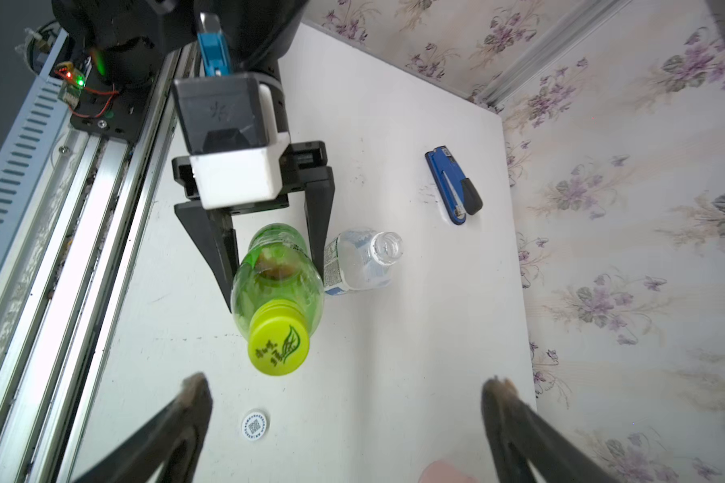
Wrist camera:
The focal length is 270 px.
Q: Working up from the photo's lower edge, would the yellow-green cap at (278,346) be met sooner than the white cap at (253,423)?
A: no
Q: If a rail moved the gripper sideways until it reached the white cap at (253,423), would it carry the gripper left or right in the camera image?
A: left
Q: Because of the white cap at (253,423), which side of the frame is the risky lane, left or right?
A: left
